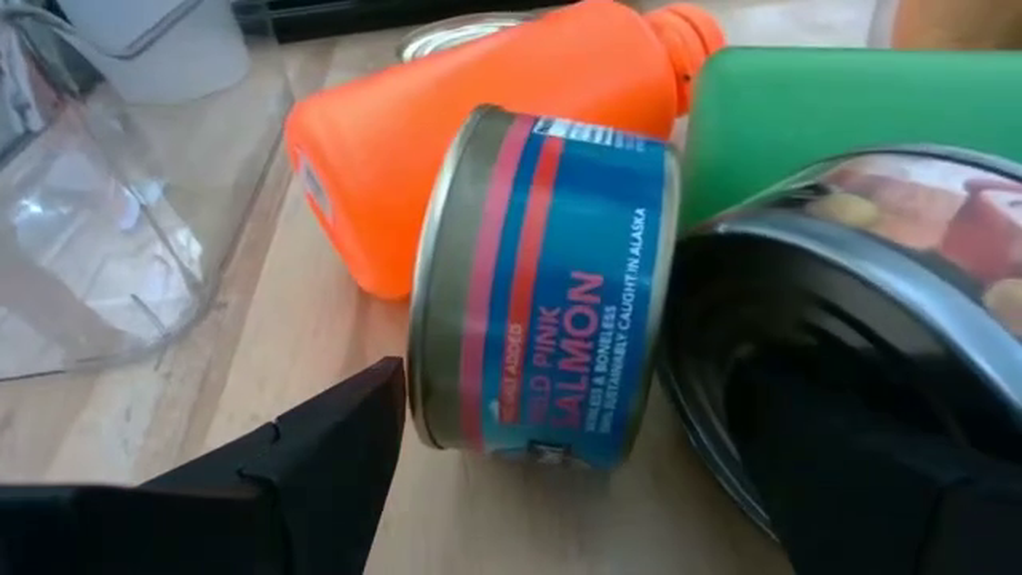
A gripper closing on the salmon can at x=535, y=302 needs an opening of about 4.4 cm.
In real life, the salmon can at x=535, y=302 is about 6.8 cm long.
The salmon can at x=535, y=302 sits 9.0 cm from the camera.
